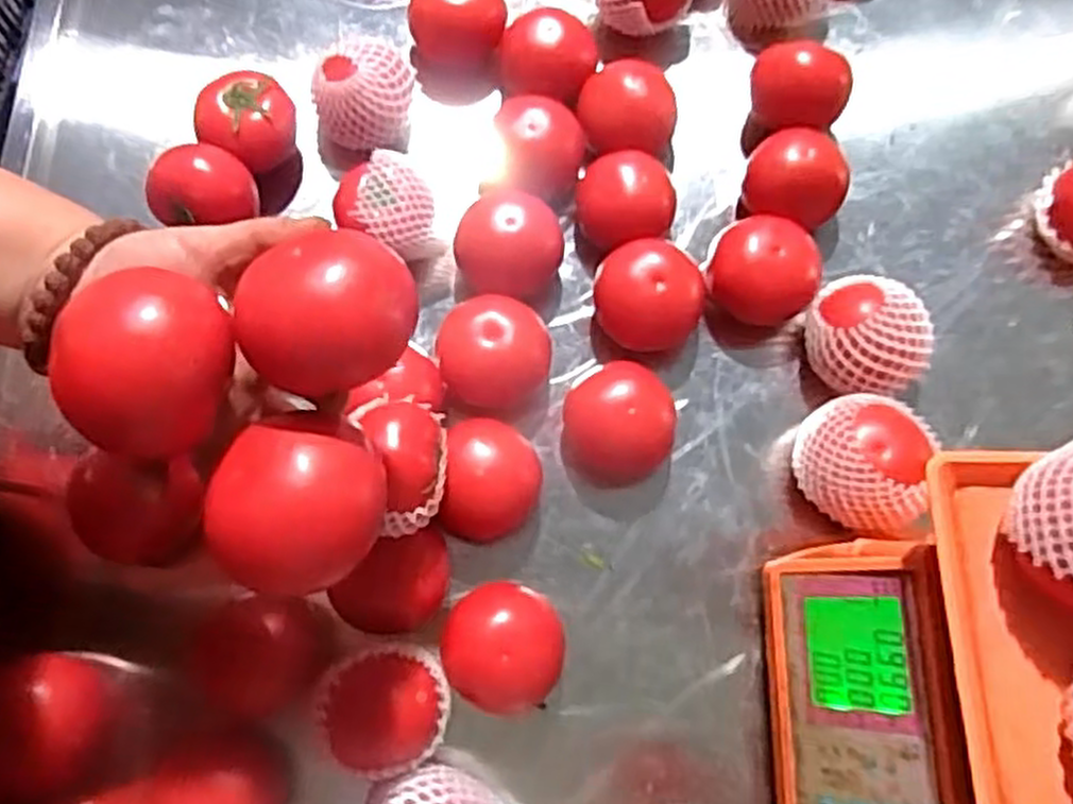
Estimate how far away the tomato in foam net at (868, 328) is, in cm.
51.3
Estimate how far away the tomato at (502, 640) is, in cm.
46.5
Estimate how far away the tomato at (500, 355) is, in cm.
51.9
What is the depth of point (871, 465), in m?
0.45
